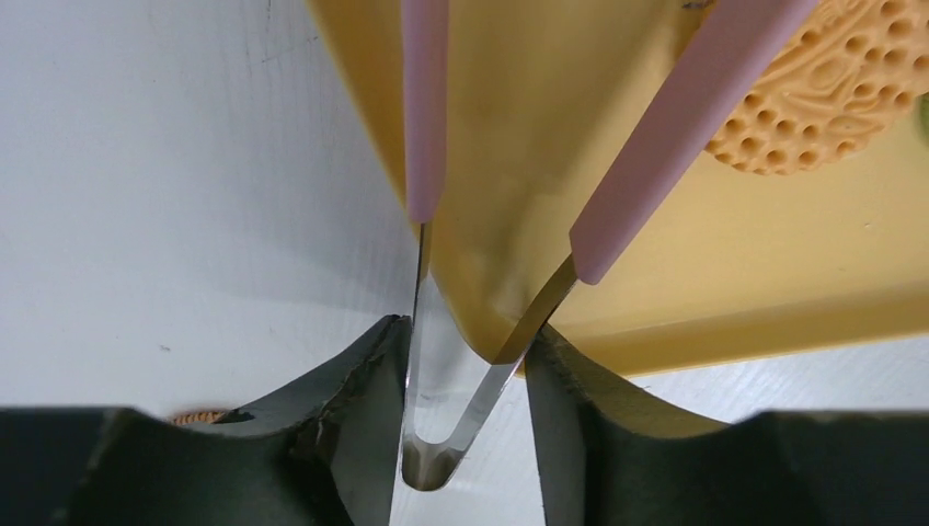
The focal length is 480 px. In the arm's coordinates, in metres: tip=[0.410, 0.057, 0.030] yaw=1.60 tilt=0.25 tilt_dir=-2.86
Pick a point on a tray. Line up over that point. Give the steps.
Tray: at (772, 265)
Going straight down, the gripper lands at: (466, 325)
Gap right in the image ≈ 0.088 m
Gap up in the image ≈ 0.023 m
Image right, in the arm's axes = (cos(yaw), sin(yaw)) = (cos(1.60), sin(1.60)) = (-0.029, 1.000)
Image up, in the arm's axes = (-sin(yaw), cos(yaw)) = (-1.000, -0.029)
Move = gap right × image right + gap up × image up = 0.088 × (-0.029, 1.000) + 0.023 × (-1.000, -0.029) = (-0.026, 0.087) m
Target = tip + move = (0.410, 0.057) + (-0.026, 0.087) = (0.384, 0.144) m
Distance to move = √((-0.026)² + 0.087²) = 0.091 m
Lined up before moving (within 0.02 m)? 0.091 ≥ 0.02, so no
